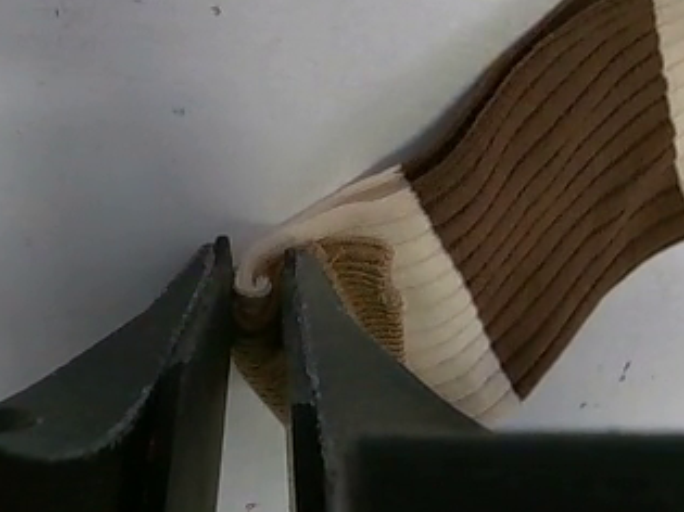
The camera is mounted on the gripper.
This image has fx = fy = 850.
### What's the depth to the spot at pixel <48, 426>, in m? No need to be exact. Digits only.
0.07

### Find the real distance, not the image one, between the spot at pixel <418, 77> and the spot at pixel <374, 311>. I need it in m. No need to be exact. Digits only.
0.04

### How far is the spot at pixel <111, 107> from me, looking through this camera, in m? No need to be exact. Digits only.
0.13

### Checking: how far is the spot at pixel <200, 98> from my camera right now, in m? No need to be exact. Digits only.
0.14

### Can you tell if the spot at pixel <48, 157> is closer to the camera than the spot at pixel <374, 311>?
yes

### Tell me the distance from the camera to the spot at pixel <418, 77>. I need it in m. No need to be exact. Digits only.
0.16

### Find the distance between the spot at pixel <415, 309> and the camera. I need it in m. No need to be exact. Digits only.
0.17

